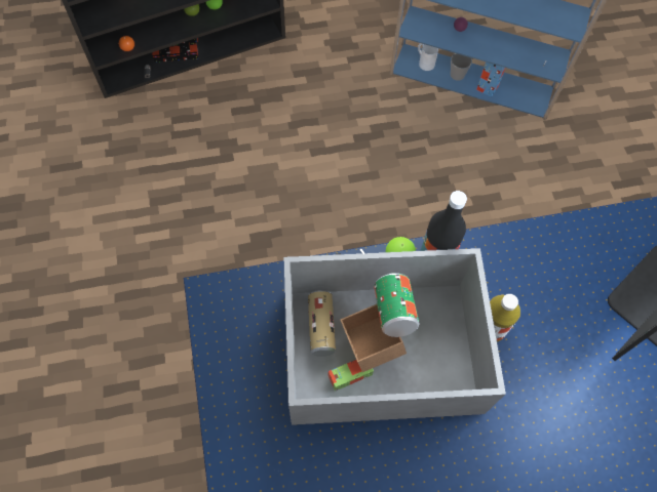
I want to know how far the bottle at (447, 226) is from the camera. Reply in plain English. Relative to the camera, the bottle at (447, 226) sits at a depth of 133 cm.
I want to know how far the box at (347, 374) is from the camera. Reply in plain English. Relative to the camera, the box at (347, 374) sits at a depth of 139 cm.
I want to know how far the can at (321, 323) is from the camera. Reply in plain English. Relative to the camera, the can at (321, 323) sits at a depth of 142 cm.
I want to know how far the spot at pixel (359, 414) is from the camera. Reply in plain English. Relative to the camera, the spot at pixel (359, 414) sits at a depth of 133 cm.
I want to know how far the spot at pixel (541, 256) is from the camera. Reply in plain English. Relative to the camera, the spot at pixel (541, 256) sits at a depth of 156 cm.
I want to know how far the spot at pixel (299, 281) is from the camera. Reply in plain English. Relative to the camera, the spot at pixel (299, 281) sits at a depth of 144 cm.
